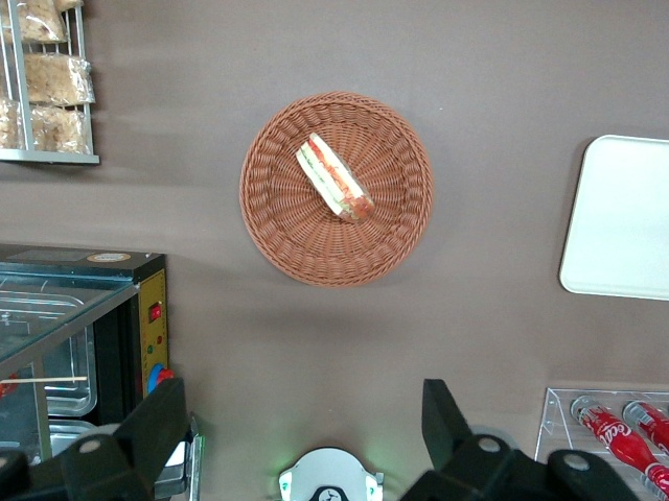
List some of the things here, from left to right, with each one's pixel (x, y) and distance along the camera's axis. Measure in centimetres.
1. bagged bread: [40, 22]; 56.8 cm
2. bagged bread: [52, 78]; 59.1 cm
3. bagged bread: [60, 129]; 60.3 cm
4. black yellow oven: [84, 333]; 57.7 cm
5. brown wicker basket: [284, 216]; 66.4 cm
6. wrapped sandwich: [332, 179]; 56.2 cm
7. clear plastic bin: [558, 430]; 76.4 cm
8. white rectangular tray: [617, 243]; 68.6 cm
9. red soda bottle: [627, 446]; 64.9 cm
10. red soda bottle: [645, 419]; 71.2 cm

